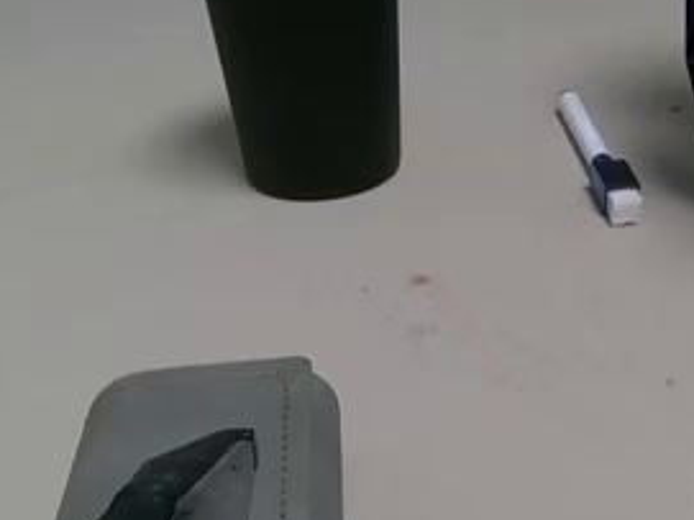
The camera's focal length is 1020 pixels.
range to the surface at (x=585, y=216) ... 34.7 cm.
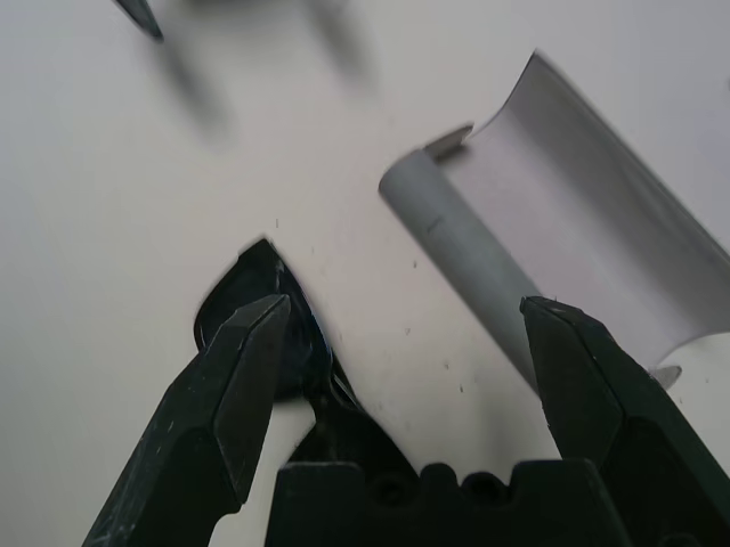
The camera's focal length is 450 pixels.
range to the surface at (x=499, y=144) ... 24.5 cm.
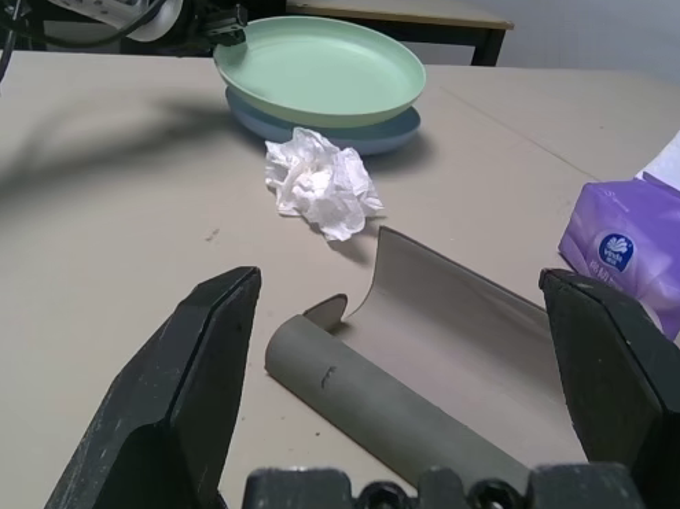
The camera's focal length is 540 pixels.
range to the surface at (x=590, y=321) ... 10.1 cm.
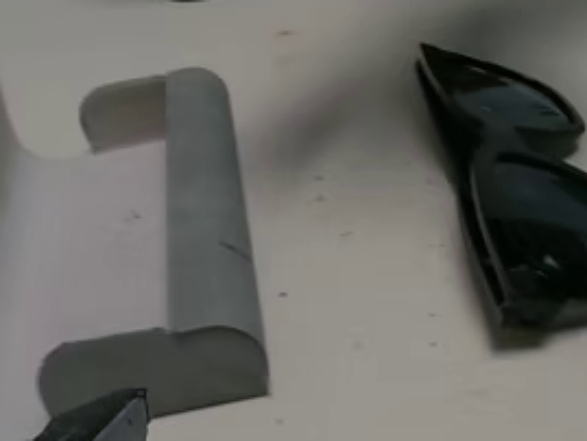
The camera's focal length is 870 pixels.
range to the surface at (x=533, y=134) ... 27.6 cm.
